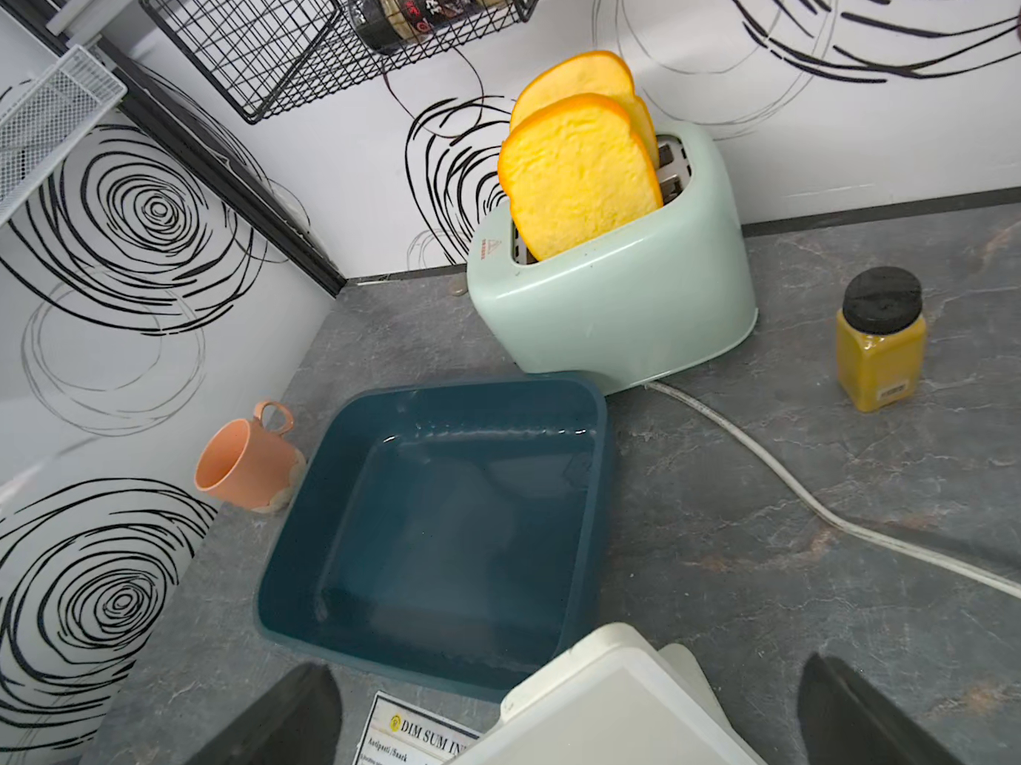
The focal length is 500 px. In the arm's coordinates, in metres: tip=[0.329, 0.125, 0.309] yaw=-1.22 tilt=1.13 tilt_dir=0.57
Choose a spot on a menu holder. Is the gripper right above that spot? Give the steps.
Menu holder: pixel (393, 749)
Going straight down, the gripper lands at: (737, 743)
Offset right in the picture ≈ -0.304 m
Offset up in the picture ≈ 0.006 m
Picture right, in the arm's axes = (cos(yaw), sin(yaw)) = (cos(-1.22), sin(-1.22)) = (0.344, -0.939)
Picture up, in the arm's axes = (-sin(yaw), cos(yaw)) = (0.939, 0.344)
Move = offset right × picture right + offset up × picture up = -0.304 × (0.344, -0.939) + 0.006 × (0.939, 0.344) = (-0.099, 0.288) m
Goal = tip + move = (0.329, 0.125) + (-0.099, 0.288) = (0.230, 0.413) m
Length of the move = √((-0.099)² + 0.288²) = 0.305 m
Lined up (within 0.02 m)? 0.305 ≥ 0.02, so no
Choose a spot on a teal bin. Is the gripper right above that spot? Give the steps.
Teal bin: pixel (448, 513)
Going straight down, the gripper lands at: (737, 743)
Offset right in the picture ≈ -0.271 m
Offset up in the picture ≈ 0.195 m
Picture right, in the arm's axes = (cos(yaw), sin(yaw)) = (cos(-1.22), sin(-1.22)) = (0.344, -0.939)
Picture up, in the arm's axes = (-sin(yaw), cos(yaw)) = (0.939, 0.344)
Move = offset right × picture right + offset up × picture up = -0.271 × (0.344, -0.939) + 0.195 × (0.939, 0.344) = (0.090, 0.322) m
Goal = tip + move = (0.329, 0.125) + (0.090, 0.322) = (0.419, 0.447) m
Length of the move = √(0.090² + 0.322²) = 0.334 m
Lined up (within 0.02 m)? 0.334 ≥ 0.02, so no
